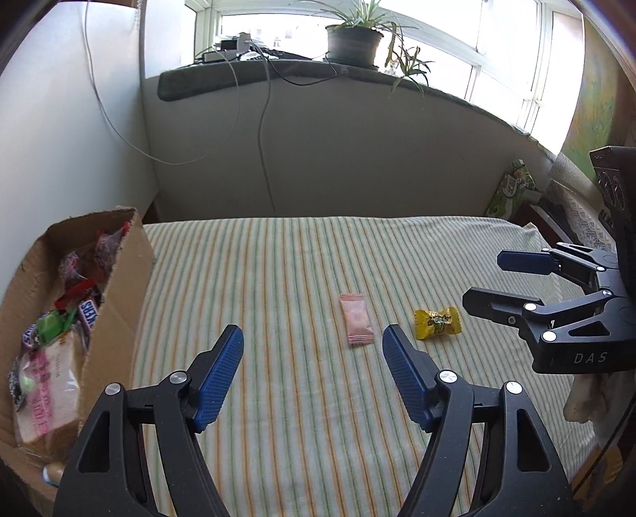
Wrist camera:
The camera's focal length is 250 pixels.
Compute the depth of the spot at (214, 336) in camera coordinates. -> 176 millimetres.
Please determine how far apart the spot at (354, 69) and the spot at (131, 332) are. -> Approximately 614 millimetres.
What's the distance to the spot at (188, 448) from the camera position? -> Estimated at 43 millimetres.
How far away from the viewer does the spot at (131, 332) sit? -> The spot at (131, 332) sits about 152 millimetres away.
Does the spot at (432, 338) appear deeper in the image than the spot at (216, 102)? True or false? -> False.
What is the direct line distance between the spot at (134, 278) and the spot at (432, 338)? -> It's about 266 millimetres.
